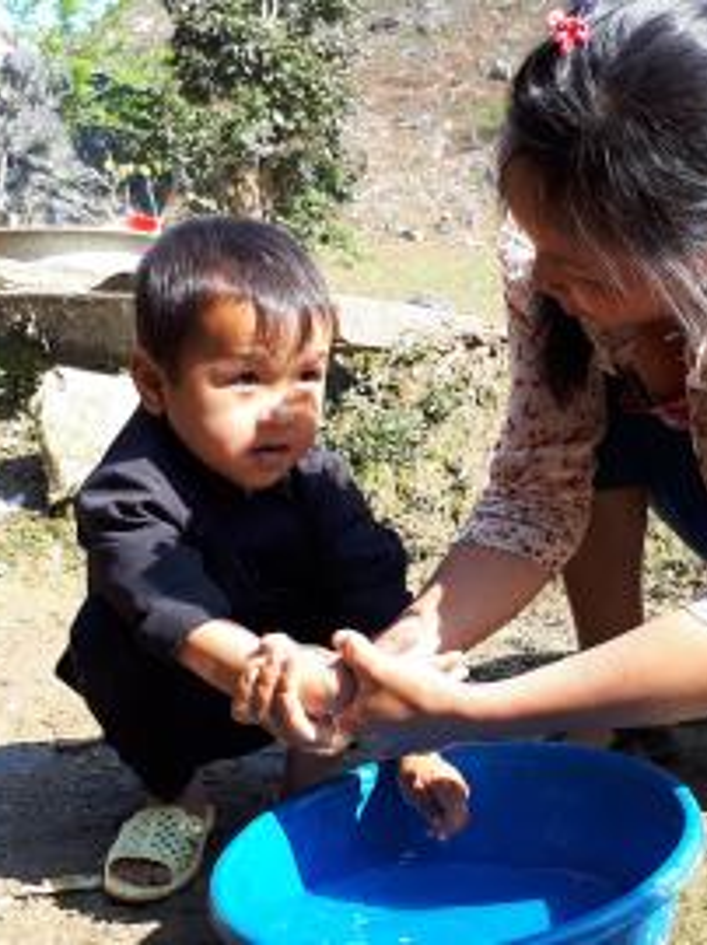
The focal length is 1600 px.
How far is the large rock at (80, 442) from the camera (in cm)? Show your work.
Opposite edges: (130, 376), (47, 498)
Actual size ≈ 31.5 cm
Size in the image = sqrt((130 - 47)^2 + (498 - 376)^2) = 148 px
Distance from the camera = focal length * actual size / size in the image = 1600 * 31.5 / 148 = 340.5 cm
